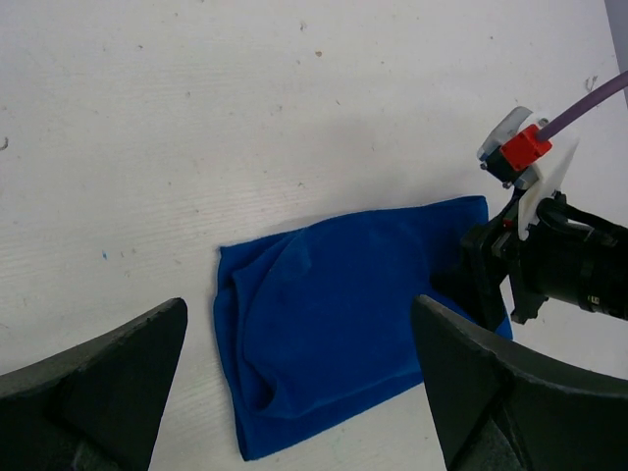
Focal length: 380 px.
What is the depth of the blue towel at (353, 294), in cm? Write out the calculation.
Actual size ≈ 16.6 cm
Opposite edges: (333, 218), (382, 401)
Size in pixels = √((382 − 333)² + (401 − 218)²) = 189 px
Depth = focal length × actual size ÷ size in pixels = 380 × 16.6 ÷ 189 = 33.4 cm
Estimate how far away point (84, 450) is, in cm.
8.2
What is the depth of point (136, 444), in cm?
10.5
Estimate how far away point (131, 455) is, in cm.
10.3
